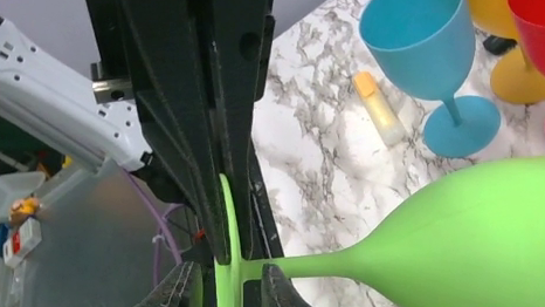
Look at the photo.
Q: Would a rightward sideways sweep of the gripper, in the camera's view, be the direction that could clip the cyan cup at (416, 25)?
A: yes
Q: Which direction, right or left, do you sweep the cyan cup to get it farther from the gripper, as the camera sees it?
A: right
